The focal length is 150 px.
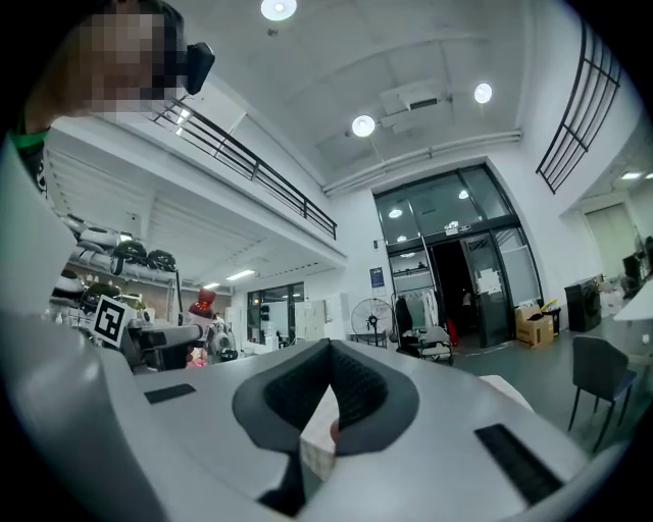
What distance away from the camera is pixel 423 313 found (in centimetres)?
307.8

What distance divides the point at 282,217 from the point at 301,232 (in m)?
0.466

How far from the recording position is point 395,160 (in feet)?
11.742

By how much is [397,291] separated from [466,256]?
1.904 m

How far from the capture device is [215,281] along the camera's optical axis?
4.176m

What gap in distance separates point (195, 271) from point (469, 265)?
7801 millimetres

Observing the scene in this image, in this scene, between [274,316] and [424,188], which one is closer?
[424,188]

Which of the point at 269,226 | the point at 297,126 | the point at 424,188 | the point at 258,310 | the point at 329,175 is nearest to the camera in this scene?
the point at 269,226

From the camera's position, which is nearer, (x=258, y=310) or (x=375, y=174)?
(x=375, y=174)

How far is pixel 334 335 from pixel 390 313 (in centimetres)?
135.0

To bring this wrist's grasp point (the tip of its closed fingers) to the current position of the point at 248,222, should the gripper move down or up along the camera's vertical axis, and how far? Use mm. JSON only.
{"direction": "up", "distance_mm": 588}

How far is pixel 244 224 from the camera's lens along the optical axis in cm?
190.9

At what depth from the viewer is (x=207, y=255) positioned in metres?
3.190

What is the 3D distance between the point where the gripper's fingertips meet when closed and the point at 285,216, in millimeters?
2404

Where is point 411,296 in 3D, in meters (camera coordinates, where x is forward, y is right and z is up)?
(3.166, 1.817, -0.748)

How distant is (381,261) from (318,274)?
177.9 cm

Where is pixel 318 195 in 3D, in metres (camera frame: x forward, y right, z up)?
(4.327, -0.343, 2.007)

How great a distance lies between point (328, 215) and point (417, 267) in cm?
289.9

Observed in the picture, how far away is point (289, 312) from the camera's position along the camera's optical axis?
4.860 metres

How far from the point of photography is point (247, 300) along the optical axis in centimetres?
587.0

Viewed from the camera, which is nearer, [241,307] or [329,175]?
[329,175]

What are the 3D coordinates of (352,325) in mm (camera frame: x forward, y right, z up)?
(3218, 485, -1386)

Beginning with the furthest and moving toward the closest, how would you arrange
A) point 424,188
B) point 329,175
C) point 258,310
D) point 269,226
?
point 258,310, point 329,175, point 424,188, point 269,226

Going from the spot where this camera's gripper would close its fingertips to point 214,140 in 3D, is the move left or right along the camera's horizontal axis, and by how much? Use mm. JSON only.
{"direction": "left", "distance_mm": 1818}

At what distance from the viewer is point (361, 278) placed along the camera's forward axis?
3.768m

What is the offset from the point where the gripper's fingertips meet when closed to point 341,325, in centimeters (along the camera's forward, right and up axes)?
(313.3, 24.6, -133.8)

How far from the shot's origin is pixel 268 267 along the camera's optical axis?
4.377 metres
